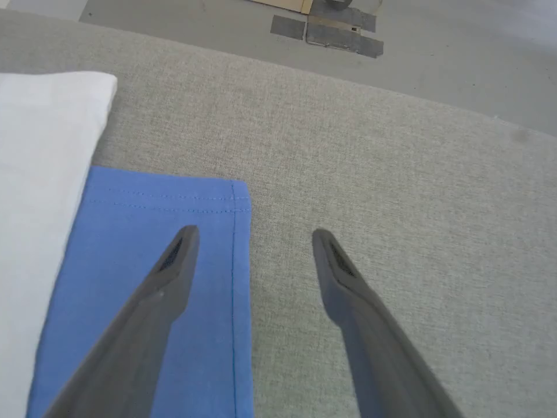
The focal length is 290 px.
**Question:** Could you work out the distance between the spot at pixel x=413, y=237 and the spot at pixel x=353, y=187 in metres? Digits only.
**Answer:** 0.040

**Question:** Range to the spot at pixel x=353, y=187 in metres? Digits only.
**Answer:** 0.159

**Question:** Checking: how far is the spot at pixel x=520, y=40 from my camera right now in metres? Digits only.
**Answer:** 0.736

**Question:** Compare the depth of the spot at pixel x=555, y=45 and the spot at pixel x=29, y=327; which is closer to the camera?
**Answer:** spot at pixel x=29, y=327

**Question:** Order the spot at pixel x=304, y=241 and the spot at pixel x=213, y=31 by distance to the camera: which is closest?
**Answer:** spot at pixel x=304, y=241

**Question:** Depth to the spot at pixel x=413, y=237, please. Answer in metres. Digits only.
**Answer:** 0.157

